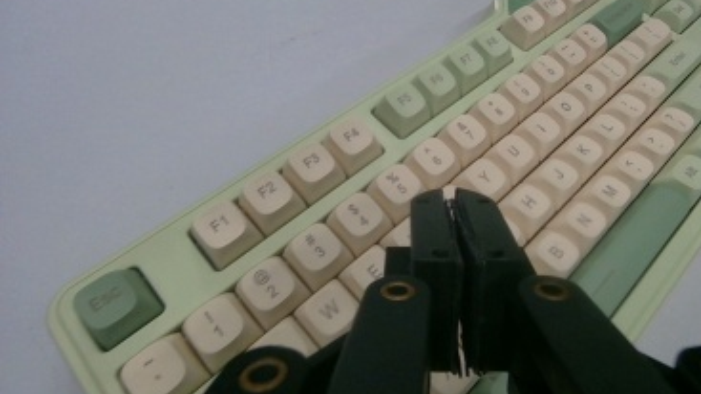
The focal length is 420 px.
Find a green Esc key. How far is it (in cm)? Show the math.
Pixel: (117, 305)
Edge pixels: (98, 279), (134, 331)
Size in pixels = √((134 - 98)² + (331 - 279)²) = 63 px
Physical size ≈ 1.9 cm
Distance = focal length × physical size / size in pixels = 420 × 1.9 / 63 = 12.7 cm
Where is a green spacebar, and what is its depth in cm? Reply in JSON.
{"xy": [614, 264], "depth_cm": 14.8}
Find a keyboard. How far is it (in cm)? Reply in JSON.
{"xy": [600, 109], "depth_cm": 19.3}
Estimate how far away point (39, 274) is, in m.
0.17
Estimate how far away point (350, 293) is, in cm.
13.7
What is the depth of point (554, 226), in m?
0.15
